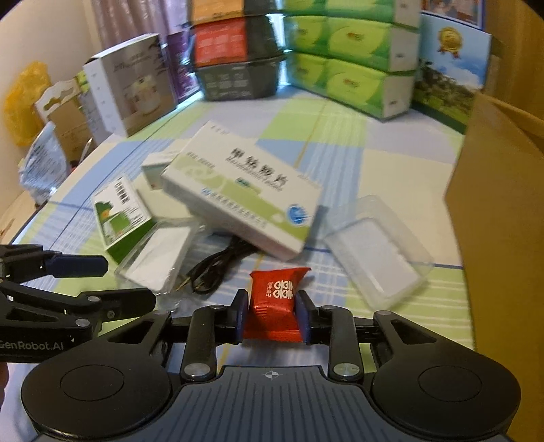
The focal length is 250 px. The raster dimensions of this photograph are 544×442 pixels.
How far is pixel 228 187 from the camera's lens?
190 mm

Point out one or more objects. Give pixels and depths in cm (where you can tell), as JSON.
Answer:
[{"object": "red candy", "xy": [274, 303], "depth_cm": 13.3}, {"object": "carton", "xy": [503, 221]}]

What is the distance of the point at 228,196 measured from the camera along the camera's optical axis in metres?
0.187

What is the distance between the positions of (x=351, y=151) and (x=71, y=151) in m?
1.213

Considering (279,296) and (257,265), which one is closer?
(279,296)

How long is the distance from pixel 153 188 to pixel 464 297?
353mm

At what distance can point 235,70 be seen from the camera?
40.0cm

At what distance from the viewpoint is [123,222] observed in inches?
8.67

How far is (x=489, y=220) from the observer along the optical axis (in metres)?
0.140

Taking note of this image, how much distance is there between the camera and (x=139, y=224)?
21.6 centimetres

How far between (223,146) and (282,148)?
13.9 centimetres

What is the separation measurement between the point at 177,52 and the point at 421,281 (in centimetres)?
58.7

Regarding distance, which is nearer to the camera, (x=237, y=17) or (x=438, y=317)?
(x=438, y=317)

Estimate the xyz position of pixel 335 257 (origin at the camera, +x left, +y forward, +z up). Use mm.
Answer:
(-53, 208, -18)

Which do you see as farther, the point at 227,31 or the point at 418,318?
the point at 227,31

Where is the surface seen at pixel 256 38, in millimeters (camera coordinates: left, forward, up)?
(26, 360, 355)

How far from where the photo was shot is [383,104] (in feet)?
1.083

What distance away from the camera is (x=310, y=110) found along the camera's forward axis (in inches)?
15.75
